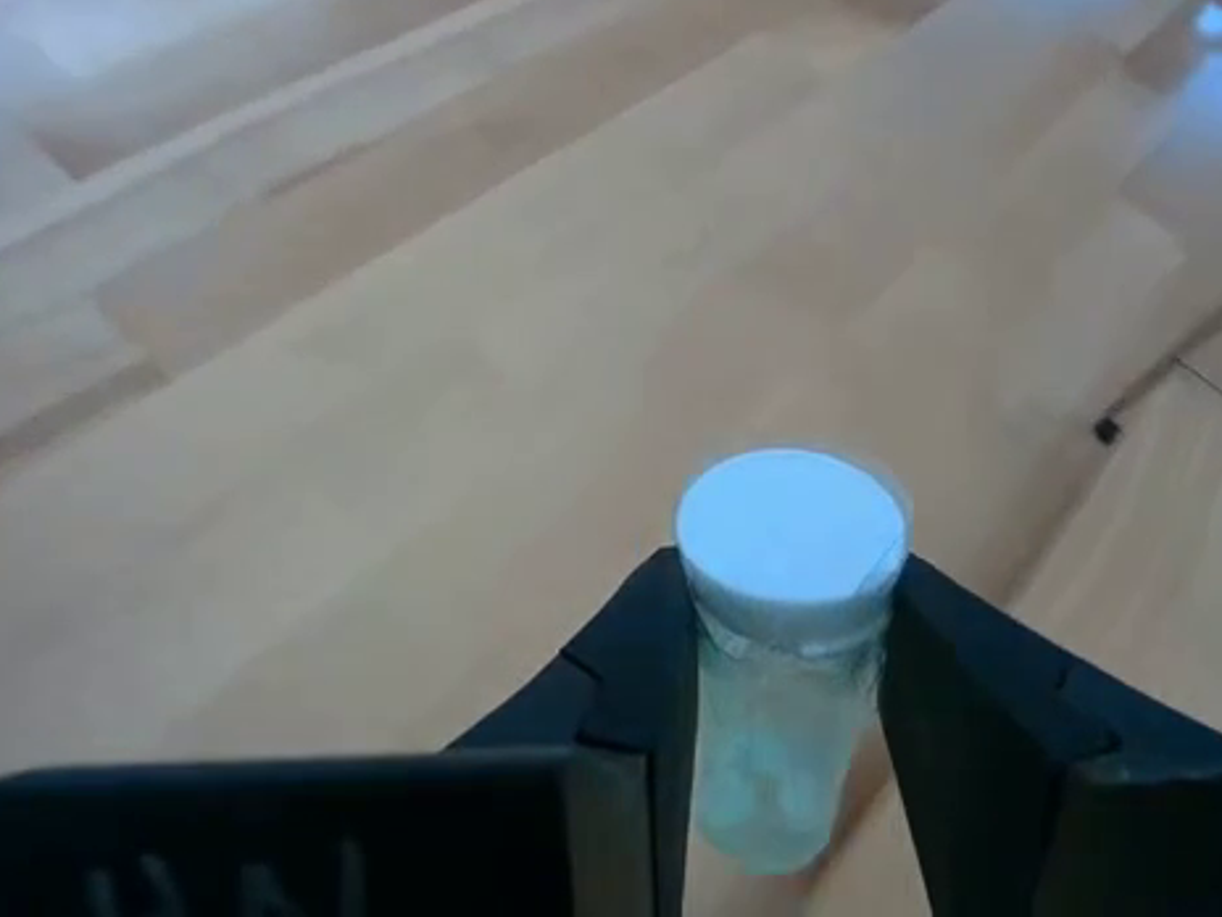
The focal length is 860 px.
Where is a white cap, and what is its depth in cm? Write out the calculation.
Pixel: (788, 520)
Endpoints: (678, 513), (893, 579)
Size in the image = √((893 - 678)² + (579 - 513)²) = 225 px
Actual size ≈ 2.5 cm
Distance = focal length × actual size / size in the image = 860 × 2.5 / 225 = 9.6 cm
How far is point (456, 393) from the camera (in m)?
0.296
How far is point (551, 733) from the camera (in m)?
0.063
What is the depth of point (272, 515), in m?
0.262
